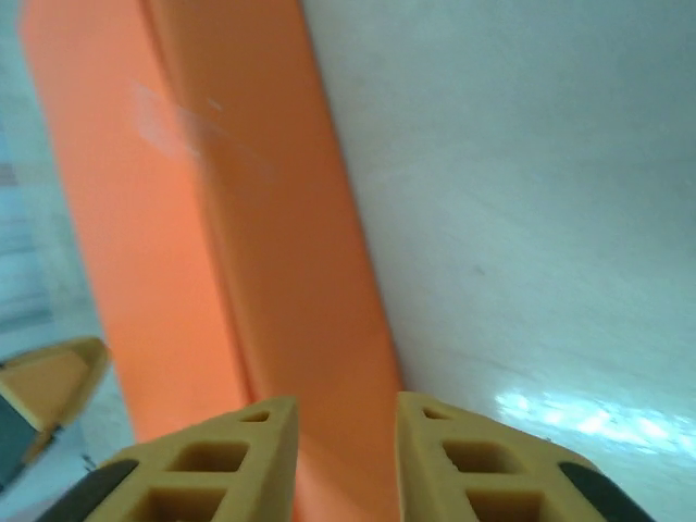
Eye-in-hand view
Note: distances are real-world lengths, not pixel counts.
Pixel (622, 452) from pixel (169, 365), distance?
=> 0.174 metres
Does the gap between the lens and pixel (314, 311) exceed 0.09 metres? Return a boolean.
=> True
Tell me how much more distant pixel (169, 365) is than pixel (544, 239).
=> 0.051 metres
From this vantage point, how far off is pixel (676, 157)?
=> 0.109 metres
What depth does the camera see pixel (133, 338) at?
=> 0.212 metres
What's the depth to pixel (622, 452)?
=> 0.133 metres
